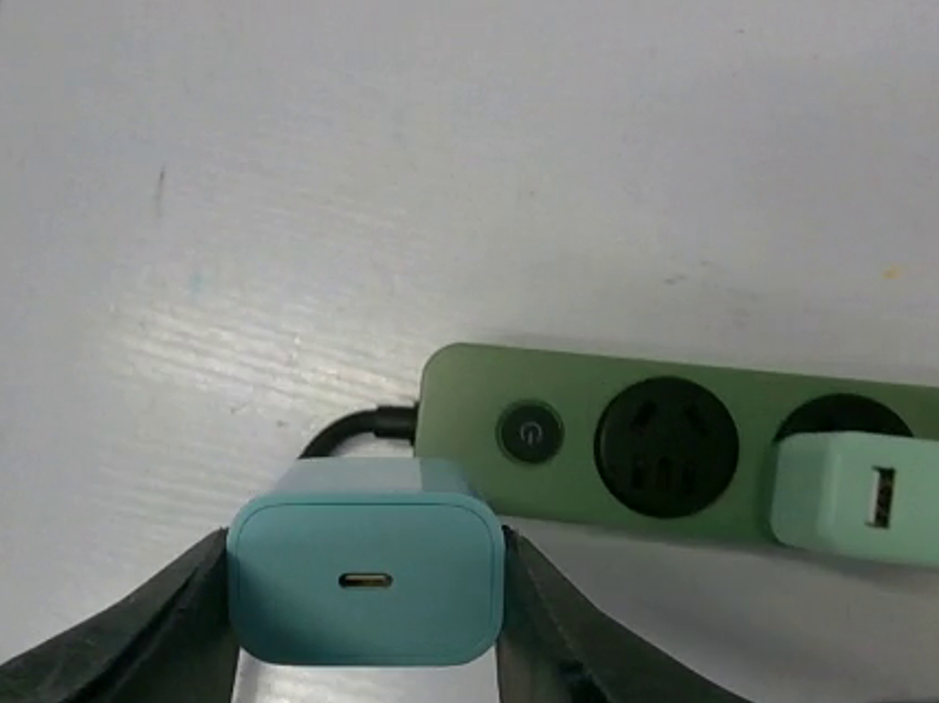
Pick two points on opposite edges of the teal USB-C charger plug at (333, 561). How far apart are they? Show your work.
Actual size ~ 4.2 cm
Edges: (229, 561), (502, 561)
Apparent size = 502 - 229 = 273 px
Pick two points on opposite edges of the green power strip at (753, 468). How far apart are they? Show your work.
Actual size ~ 4.4 cm
Edges: (746, 541), (763, 373)
Apparent size = sqrt((763 - 746)**2 + (541 - 373)**2) = 169 px
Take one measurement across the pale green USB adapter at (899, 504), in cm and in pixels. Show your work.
Actual size ~ 2.5 cm
Edges: (893, 561), (908, 438)
Apparent size = sqrt((908 - 893)**2 + (561 - 438)**2) = 124 px
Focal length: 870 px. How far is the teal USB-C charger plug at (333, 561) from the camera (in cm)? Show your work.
Depth = focal length * actual size / apparent size = 870 * 4.2 / 273 = 13.4 cm
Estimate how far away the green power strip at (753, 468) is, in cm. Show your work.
Depth = focal length * actual size / apparent size = 870 * 4.4 / 169 = 22.7 cm
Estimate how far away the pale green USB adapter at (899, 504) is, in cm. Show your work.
Depth = focal length * actual size / apparent size = 870 * 2.5 / 124 = 17.5 cm
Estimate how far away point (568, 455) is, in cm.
22.7
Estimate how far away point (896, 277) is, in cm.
24.6
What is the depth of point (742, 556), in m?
0.248
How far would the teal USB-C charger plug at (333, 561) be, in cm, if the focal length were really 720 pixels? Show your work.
Depth = focal length * actual size / apparent size = 720 * 4.2 / 273 = 11.1 cm
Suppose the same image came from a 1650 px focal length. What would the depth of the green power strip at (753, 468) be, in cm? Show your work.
Depth = focal length * actual size / apparent size = 1650 * 4.4 / 169 = 43.0 cm
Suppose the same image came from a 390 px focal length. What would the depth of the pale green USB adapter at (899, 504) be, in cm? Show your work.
Depth = focal length * actual size / apparent size = 390 * 2.5 / 124 = 7.9 cm
